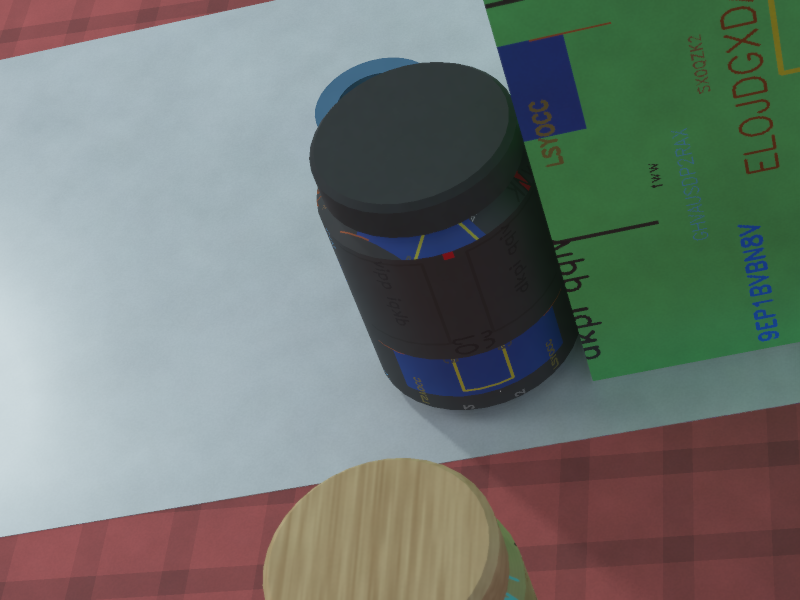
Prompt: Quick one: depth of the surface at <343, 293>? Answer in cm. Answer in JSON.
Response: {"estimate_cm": 69.6}

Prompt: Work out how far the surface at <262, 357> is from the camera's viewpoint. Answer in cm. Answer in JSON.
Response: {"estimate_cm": 68.5}

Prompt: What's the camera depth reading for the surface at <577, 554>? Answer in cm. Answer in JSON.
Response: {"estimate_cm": 59.4}

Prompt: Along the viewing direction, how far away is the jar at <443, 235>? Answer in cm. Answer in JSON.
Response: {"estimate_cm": 57.9}

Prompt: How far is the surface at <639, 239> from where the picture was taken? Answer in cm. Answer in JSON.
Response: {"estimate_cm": 58.7}

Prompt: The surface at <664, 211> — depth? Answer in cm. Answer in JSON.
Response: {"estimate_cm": 57.8}

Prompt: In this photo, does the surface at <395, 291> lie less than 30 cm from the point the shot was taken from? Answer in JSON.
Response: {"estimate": false}

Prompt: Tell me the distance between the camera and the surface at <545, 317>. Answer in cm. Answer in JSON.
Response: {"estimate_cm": 62.0}

